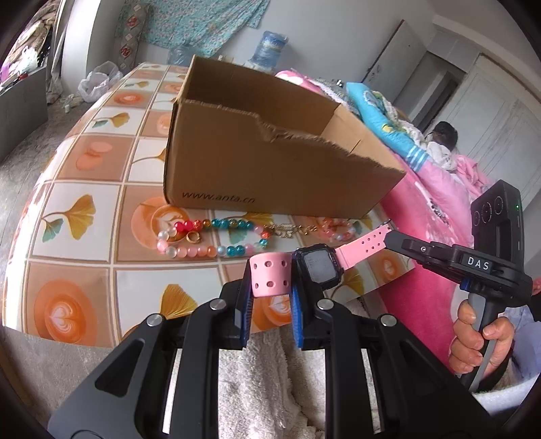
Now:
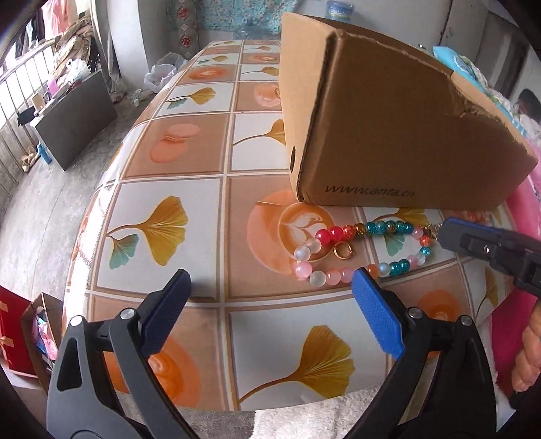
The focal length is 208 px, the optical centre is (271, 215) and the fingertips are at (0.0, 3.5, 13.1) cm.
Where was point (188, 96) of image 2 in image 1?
[109, 118]
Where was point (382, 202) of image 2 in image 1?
[228, 206]
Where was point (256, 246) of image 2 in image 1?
[136, 230]
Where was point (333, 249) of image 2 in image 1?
[186, 236]
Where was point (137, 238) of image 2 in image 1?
[62, 221]
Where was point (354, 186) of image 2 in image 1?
[202, 193]
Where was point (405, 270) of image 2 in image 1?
[241, 253]
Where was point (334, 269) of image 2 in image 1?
[183, 247]
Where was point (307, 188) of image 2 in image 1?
[170, 194]
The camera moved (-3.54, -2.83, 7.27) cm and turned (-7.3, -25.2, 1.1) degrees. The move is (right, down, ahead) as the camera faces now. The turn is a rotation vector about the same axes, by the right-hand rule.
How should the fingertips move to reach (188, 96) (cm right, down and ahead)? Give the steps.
In image 1: (109, 118)
Lens distortion: too large to triangulate
Estimated depth: about 23.7 cm
Right of the camera: about -11.5 cm
Down from the camera: about -16.6 cm
From the fingertips = (right, down, depth) - fingertips = (-11.5, -16.6, 23.7) - (0.0, 3.5, 13.1) = (-11.5, -20.1, 10.6) cm
Would closing now pinch that exact spot? no
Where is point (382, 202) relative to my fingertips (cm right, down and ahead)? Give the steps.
In image 1: (228, 206)
Lens distortion: too large to triangulate
Estimated depth: about 14.9 cm
Right of the camera: about 8.8 cm
Down from the camera: about -1.1 cm
From the fingertips = (right, down, depth) - fingertips = (8.8, -1.1, 14.9) - (0.0, 3.5, 13.1) = (8.8, -4.6, 1.8) cm
Would closing now pinch that exact spot? no
